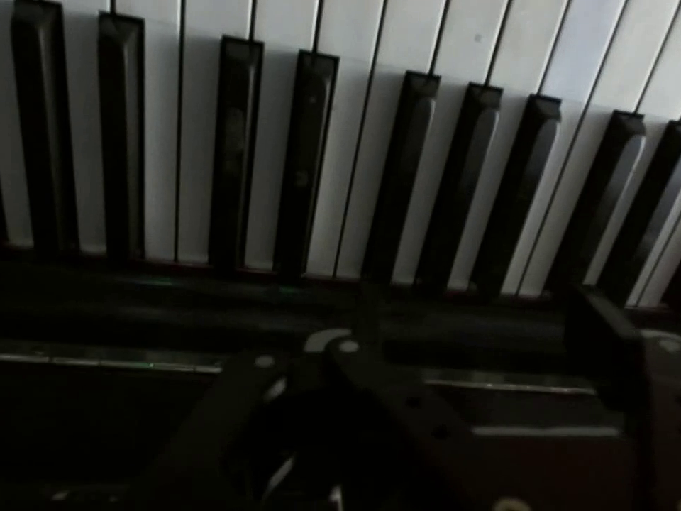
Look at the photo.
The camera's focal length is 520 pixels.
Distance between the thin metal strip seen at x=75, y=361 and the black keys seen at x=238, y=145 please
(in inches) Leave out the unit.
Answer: 4
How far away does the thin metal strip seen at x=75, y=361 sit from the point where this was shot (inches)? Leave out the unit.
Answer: 8
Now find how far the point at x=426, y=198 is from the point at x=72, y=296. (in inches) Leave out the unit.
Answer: 6
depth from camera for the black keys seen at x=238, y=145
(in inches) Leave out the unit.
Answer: 8
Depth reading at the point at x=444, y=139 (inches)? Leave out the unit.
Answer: 8
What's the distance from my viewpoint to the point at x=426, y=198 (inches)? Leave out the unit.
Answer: 9
